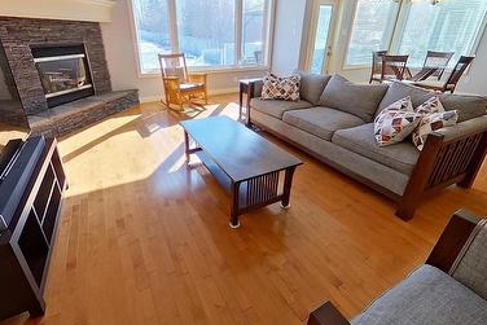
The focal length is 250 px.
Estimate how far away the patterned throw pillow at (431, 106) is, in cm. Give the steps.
Edges: (416, 111), (441, 102)
Physical size ≈ 21.2 cm
Size in the image = √((441 − 416)² + (111 − 102)²) = 27 px
Depth = focal length × physical size ÷ size in the image = 250 × 21.2 ÷ 27 = 196.3 cm
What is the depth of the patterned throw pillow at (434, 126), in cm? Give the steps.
Edges: (413, 143), (456, 110)
Physical size ≈ 39.4 cm
Size in the image = √((456 − 413)² + (143 − 110)²) = 54 px
Depth = focal length × physical size ÷ size in the image = 250 × 39.4 ÷ 54 = 182.4 cm
